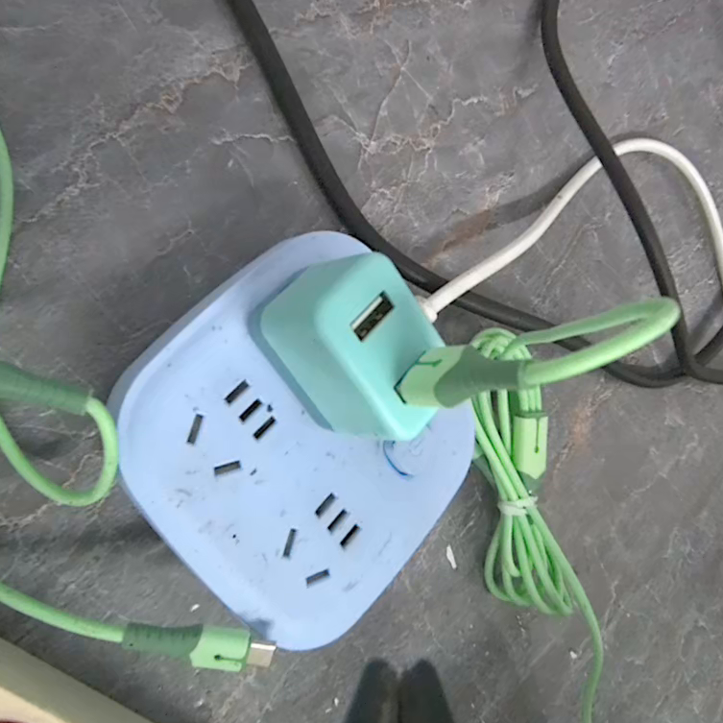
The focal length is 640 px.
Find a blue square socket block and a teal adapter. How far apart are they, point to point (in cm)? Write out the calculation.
Blue square socket block: at (295, 511), depth ≈ 18.5 cm
Teal adapter: at (346, 330), depth ≈ 14.6 cm
Gap in the image plane ≈ 5.2 cm
Depth gap = 18.5 − 14.6 = 3.9 cm
Total distance = √(gap in the image plane² + depth gap²) = √(5.2² + 3.9²) = 6.5 cm
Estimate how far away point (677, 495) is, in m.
0.326
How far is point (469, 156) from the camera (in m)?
0.265
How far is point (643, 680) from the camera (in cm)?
30.7
